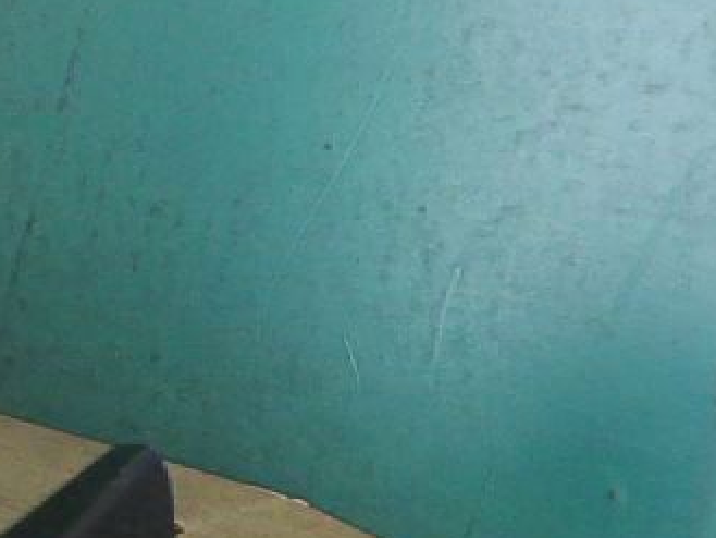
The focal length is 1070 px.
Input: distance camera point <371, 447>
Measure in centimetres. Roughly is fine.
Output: Close to 28cm.
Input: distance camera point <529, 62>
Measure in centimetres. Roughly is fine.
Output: Close to 28cm.
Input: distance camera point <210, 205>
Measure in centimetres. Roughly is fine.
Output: Close to 30cm.
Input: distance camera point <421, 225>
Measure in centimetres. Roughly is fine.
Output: Close to 28cm.
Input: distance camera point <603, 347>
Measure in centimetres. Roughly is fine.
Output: Close to 27cm.
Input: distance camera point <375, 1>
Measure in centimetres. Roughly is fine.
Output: Close to 29cm.
